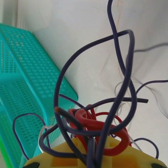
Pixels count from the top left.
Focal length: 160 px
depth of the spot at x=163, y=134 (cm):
22.6
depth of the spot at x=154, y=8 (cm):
19.9
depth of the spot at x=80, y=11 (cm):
30.7
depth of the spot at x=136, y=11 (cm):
22.0
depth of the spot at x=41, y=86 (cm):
32.3
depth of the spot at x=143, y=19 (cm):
21.5
